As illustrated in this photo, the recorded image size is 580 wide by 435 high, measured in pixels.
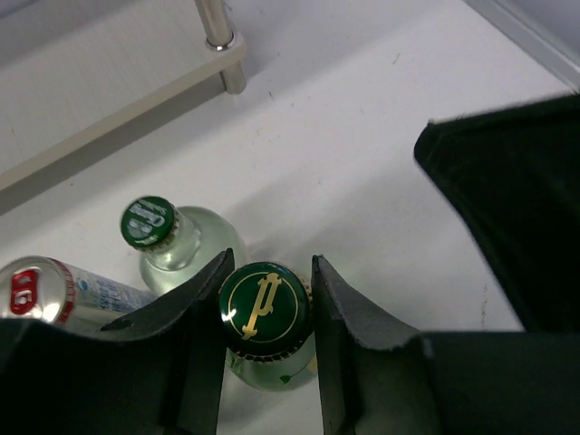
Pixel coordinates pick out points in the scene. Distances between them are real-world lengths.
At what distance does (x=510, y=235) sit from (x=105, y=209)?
36.8 cm

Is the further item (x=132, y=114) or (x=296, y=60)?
(x=296, y=60)

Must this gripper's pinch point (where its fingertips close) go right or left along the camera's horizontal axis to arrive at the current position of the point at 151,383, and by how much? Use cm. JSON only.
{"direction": "left", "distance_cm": 1.7}

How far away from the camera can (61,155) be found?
32.7cm

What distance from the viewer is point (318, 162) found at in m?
0.363

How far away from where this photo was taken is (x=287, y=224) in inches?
13.43

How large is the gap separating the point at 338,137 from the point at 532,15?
1.013ft

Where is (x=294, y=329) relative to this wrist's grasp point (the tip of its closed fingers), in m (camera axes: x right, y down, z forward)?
(0.008, 0.016, -0.041)

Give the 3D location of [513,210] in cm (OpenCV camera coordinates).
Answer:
(5.5, -0.2, 8.6)

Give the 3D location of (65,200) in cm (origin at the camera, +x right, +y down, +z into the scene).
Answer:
(-23.5, -2.0, 37.1)

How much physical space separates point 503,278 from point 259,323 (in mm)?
66

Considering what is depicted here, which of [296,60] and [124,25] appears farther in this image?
[296,60]

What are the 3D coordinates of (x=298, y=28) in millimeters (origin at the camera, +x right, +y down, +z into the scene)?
(12, -234, 432)

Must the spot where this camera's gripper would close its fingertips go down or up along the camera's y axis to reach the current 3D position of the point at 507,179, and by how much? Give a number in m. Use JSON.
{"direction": "up", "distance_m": 0.027}

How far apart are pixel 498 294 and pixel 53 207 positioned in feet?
1.446

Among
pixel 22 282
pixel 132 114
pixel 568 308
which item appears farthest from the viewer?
pixel 132 114

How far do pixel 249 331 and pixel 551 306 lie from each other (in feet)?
0.251

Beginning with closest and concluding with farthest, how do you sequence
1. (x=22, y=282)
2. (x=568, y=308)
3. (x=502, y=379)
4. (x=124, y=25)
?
(x=502, y=379), (x=568, y=308), (x=22, y=282), (x=124, y=25)

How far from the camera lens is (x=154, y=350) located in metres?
0.060

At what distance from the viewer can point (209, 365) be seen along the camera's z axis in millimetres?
99

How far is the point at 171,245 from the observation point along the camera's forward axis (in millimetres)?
176

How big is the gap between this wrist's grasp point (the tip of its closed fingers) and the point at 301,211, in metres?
0.198

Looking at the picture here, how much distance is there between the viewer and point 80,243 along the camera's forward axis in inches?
13.85

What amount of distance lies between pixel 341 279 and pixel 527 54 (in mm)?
434

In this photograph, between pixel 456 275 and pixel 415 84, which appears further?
pixel 415 84

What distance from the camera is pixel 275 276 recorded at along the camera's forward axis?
112 mm

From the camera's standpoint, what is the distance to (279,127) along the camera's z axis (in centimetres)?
38.1
